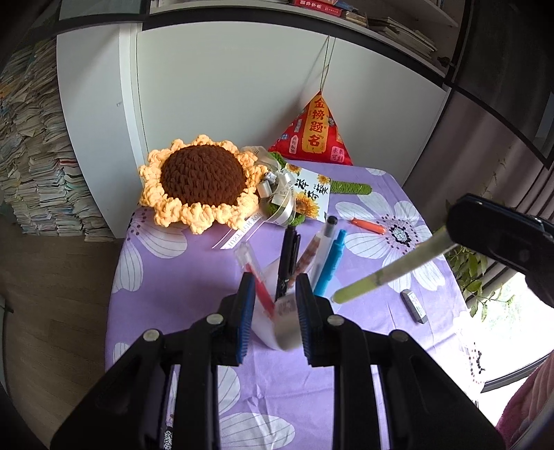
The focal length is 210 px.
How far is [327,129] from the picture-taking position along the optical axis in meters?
0.483

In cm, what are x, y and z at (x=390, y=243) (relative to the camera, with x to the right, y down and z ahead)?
(20.3, 3.1, 34.7)

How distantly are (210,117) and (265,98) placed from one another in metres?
0.163

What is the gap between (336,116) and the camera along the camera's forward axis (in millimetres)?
586

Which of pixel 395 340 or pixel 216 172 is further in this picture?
pixel 216 172

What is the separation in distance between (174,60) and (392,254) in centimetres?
65.9

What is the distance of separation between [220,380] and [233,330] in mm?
166

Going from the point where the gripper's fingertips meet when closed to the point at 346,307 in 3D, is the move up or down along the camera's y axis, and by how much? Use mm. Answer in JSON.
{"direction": "down", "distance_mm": 73}

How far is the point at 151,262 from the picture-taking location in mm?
250

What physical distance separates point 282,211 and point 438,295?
316mm

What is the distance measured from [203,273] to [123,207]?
23.43 inches

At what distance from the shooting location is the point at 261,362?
19.7 cm

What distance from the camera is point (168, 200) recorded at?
0.855ft

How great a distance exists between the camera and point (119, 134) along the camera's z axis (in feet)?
1.384

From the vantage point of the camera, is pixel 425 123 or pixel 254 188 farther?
pixel 425 123

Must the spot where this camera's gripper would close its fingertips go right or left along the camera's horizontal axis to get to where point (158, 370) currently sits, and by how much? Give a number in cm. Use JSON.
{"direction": "left", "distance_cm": 4.0}

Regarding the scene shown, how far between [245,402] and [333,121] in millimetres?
594

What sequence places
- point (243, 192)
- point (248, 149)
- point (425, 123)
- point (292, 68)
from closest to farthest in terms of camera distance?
1. point (243, 192)
2. point (248, 149)
3. point (292, 68)
4. point (425, 123)

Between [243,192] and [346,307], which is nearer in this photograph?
[346,307]

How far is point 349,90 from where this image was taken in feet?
1.701

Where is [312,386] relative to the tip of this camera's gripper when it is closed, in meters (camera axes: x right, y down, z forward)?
(0.038, 0.143, 0.053)

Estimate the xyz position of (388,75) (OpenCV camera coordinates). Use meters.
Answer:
(0.348, -0.474, 0.476)

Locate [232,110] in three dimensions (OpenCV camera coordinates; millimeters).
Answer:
(-127, -322, 522)

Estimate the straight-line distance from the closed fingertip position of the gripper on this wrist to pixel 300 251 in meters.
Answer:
0.175

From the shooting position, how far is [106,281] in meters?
0.676

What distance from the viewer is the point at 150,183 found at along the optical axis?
268mm

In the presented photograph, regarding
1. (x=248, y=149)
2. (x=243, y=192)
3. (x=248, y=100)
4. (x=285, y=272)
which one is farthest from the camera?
(x=248, y=100)
